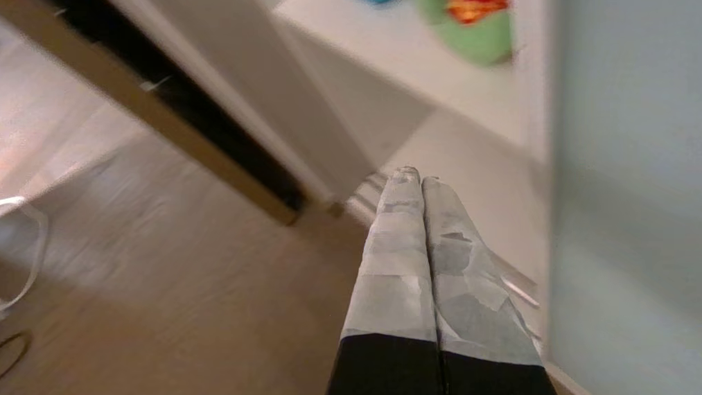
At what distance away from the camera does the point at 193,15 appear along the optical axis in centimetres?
58.0

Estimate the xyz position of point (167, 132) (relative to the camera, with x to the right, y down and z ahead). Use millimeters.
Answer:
(-309, -108, 770)

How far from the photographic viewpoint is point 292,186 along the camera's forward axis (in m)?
1.14

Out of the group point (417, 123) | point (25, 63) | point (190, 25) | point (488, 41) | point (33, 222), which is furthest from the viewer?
point (25, 63)

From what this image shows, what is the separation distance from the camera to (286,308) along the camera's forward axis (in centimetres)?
101.6

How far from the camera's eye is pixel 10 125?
1870 mm

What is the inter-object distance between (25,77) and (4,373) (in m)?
1.31

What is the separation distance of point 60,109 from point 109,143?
0.40 meters

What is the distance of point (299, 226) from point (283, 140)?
1.173ft

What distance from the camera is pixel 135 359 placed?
1125 mm

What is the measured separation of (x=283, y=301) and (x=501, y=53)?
0.78 m

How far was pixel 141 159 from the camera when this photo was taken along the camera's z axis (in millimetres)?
1441

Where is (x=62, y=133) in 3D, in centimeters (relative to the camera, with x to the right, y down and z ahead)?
(-106.7, -23.5, 170.2)

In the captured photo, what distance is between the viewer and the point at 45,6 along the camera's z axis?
0.58 meters

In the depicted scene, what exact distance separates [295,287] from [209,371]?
0.903 ft

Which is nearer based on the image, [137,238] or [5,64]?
[137,238]

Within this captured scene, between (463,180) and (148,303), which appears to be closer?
(463,180)

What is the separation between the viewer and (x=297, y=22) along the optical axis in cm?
57.7

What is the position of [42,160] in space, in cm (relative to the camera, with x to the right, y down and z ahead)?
(-112.3, -13.3, 167.7)

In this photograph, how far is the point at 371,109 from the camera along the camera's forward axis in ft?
2.79

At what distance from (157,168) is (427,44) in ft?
3.71

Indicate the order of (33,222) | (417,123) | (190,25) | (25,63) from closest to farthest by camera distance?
(190,25)
(417,123)
(33,222)
(25,63)

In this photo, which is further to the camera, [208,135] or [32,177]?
[32,177]
